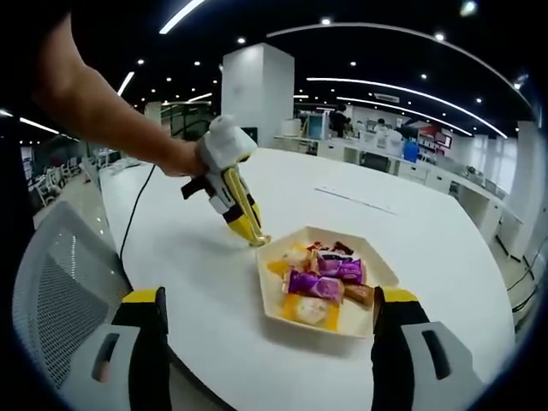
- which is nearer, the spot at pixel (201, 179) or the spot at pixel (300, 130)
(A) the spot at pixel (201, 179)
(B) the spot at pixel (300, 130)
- (A) the spot at pixel (201, 179)
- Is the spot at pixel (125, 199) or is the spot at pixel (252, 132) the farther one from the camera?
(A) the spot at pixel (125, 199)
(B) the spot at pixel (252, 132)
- (B) the spot at pixel (252, 132)
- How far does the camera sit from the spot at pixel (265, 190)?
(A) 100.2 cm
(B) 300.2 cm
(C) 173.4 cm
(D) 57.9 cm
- (D) 57.9 cm
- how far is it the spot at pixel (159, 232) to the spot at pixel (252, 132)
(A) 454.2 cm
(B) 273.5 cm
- (B) 273.5 cm
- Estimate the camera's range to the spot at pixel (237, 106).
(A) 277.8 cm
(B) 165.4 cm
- (A) 277.8 cm
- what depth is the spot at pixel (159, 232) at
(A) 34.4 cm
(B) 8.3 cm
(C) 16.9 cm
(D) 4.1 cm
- (A) 34.4 cm
